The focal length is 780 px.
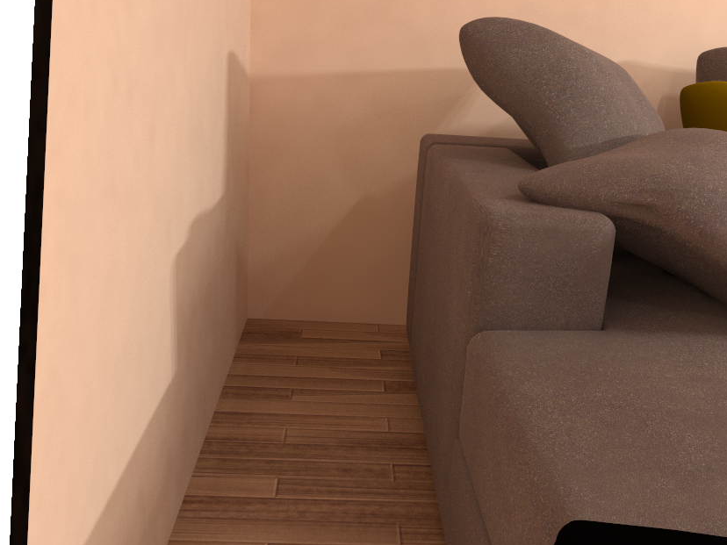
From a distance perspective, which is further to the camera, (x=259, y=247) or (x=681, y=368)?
(x=259, y=247)

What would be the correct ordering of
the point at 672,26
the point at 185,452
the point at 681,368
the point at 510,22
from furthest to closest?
the point at 672,26
the point at 510,22
the point at 185,452
the point at 681,368

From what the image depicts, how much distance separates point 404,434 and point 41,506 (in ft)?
4.42

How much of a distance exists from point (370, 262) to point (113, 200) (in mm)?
1814

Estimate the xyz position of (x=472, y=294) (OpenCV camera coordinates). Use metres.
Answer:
(0.20, 0.04, 1.45)

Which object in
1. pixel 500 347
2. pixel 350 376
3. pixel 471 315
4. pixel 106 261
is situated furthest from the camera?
pixel 350 376

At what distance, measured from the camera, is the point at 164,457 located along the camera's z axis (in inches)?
62.1

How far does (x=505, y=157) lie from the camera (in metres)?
2.10

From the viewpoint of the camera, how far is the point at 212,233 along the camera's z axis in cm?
206

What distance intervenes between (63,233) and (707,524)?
2.69ft

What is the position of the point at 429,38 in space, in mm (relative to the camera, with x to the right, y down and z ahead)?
(228, -805, 2691)

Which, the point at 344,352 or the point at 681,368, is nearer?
the point at 681,368

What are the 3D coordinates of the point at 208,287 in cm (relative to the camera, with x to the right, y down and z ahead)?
(-40, 4, 203)

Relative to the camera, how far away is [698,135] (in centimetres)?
171

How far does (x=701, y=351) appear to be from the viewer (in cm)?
130

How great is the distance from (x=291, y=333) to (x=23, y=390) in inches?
76.8

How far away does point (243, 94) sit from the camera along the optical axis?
2570mm

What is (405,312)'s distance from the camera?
2978 mm

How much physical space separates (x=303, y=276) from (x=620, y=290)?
149 cm

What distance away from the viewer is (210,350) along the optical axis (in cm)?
211

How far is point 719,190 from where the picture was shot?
1.42 m

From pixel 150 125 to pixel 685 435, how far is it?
3.21 feet

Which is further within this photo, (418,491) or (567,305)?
(418,491)
